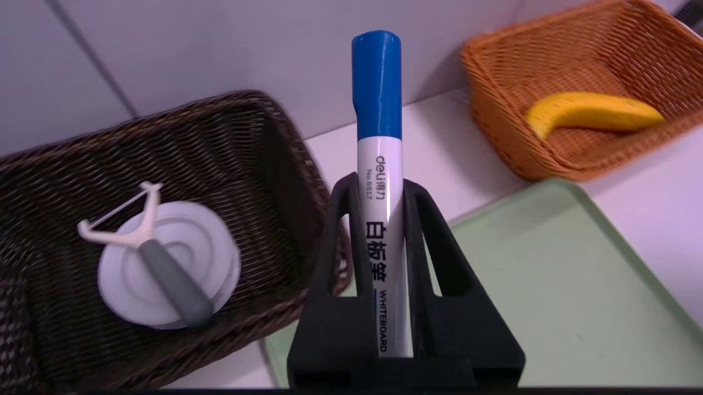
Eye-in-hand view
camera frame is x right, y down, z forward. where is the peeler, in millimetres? (-121, 79, 268)
